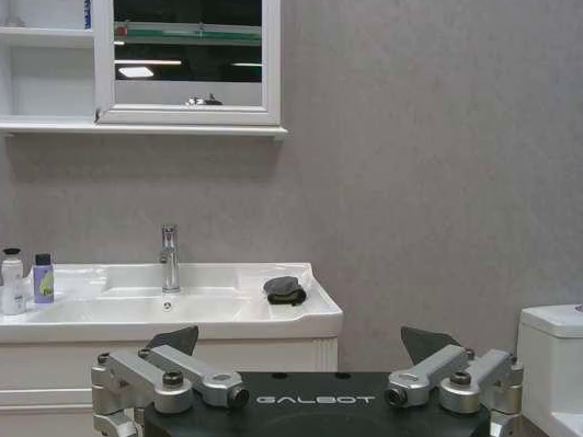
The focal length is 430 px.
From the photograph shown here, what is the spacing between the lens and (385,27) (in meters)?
1.257

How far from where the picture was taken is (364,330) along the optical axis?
4.269ft

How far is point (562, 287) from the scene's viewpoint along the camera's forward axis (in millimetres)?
1356

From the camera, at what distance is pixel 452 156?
1.301 metres

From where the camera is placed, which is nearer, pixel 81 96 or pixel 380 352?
pixel 81 96

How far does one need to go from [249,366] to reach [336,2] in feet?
3.352

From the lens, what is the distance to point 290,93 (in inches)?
48.84

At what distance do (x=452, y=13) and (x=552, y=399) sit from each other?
115.5cm

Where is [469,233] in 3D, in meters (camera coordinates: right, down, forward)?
(0.547, 0.048, 1.319)

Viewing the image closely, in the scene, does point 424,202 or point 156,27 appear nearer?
point 156,27

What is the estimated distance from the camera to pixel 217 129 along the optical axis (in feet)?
3.664

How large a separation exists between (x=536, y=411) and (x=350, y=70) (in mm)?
1158

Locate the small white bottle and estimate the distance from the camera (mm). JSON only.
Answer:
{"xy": [11, 283], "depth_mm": 899}

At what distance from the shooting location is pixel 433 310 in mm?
1321

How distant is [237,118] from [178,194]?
28.4 centimetres

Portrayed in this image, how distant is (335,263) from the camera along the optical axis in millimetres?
1282

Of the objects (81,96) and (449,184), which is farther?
(449,184)

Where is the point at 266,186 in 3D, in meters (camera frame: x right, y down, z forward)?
(-0.072, -0.091, 1.248)
